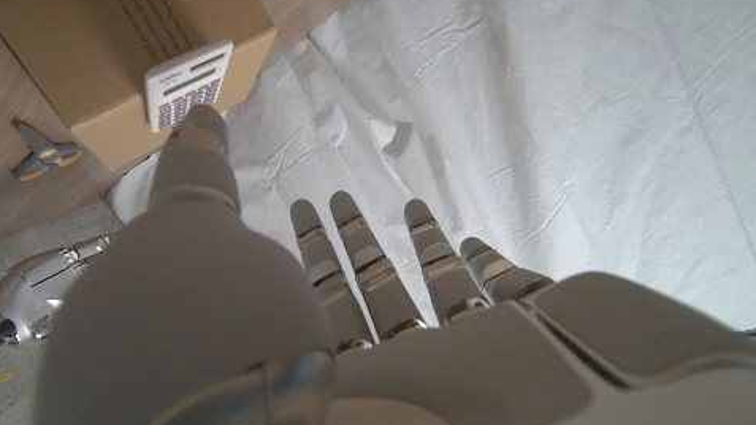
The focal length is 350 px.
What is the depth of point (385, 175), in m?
0.765
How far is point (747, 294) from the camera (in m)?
0.652
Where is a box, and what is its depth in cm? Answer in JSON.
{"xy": [114, 22], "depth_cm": 21.6}
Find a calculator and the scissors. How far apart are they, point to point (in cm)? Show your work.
Calculator: at (187, 86), depth ≈ 23.3 cm
Scissors: at (45, 153), depth ≈ 42.7 cm
Difference in the image plane ≈ 25.9 cm
Depth difference = 42.7 − 23.3 = 19.4 cm
Straight-line distance = √(difference in the image plane² + depth difference²) = √(25.9² + 19.4²) = 32.4 cm
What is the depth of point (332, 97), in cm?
73.1
